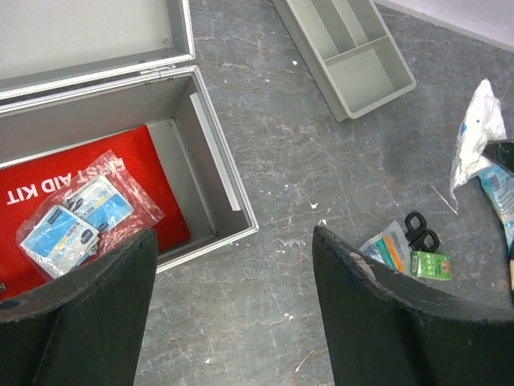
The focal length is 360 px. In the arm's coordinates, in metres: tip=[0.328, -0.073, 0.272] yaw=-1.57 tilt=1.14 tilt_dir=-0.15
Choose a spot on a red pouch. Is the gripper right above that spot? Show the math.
Red pouch: at (2, 195)
Going straight down, the gripper lands at: (177, 253)
Offset right in the image ~ -0.154 m
Offset up in the image ~ 0.056 m
Image right, in the arm's axes = (cos(yaw), sin(yaw)) = (cos(-1.57), sin(-1.57)) = (0.001, -1.000)
Image up, in the arm's axes = (-sin(yaw), cos(yaw)) = (1.000, 0.001)
Move = offset right * image right + offset up * image up = -0.154 * (0.001, -1.000) + 0.056 * (1.000, 0.001) = (0.056, 0.154) m
New position = tip + move = (0.328, -0.073) + (0.056, 0.154) = (0.384, 0.081) m
Length of the move = sqrt(0.056**2 + 0.154**2) = 0.164 m
Lined up (within 0.02 m)? 0.164 >= 0.02, so no
